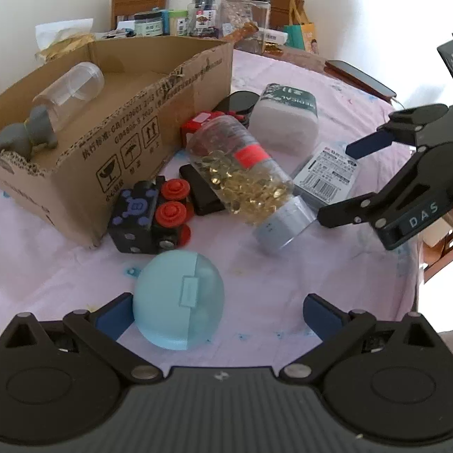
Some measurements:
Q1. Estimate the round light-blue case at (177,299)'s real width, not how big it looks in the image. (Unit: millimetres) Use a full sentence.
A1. The true width of the round light-blue case at (177,299) is 47 millimetres.

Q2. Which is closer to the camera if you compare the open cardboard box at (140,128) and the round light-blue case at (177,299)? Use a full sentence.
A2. Comparing the open cardboard box at (140,128) with the round light-blue case at (177,299), the nearer to the camera is the round light-blue case.

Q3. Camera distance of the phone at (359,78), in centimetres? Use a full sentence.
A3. Measured from the camera, the phone at (359,78) is 39.4 centimetres away.

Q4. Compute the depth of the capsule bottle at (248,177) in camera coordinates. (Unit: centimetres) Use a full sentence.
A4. The capsule bottle at (248,177) has a depth from the camera of 15.1 centimetres.

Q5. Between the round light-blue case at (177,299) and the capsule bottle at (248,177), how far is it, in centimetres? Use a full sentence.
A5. Taking depth into account, the capsule bottle at (248,177) and the round light-blue case at (177,299) are 8.0 centimetres apart.

